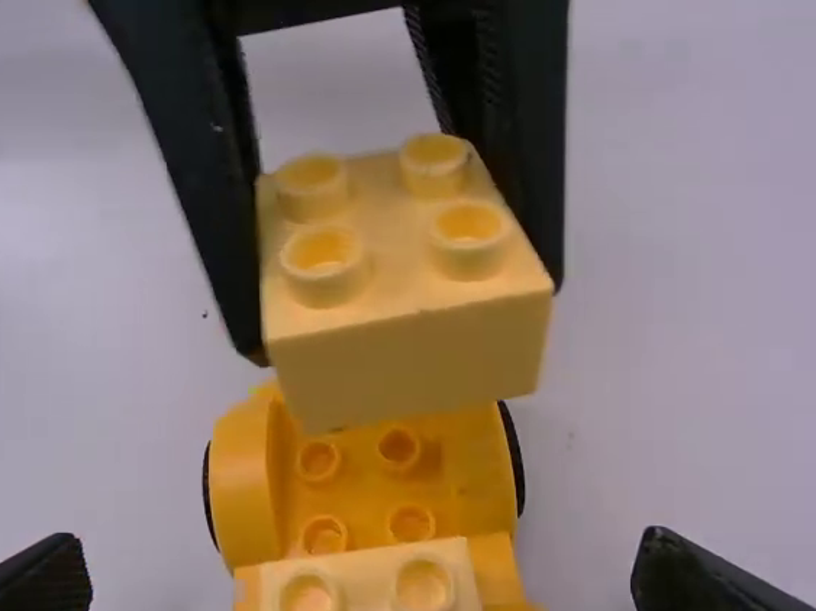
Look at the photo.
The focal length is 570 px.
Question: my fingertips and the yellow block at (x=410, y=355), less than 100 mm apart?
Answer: Yes

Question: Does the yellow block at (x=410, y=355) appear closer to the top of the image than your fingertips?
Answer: Yes

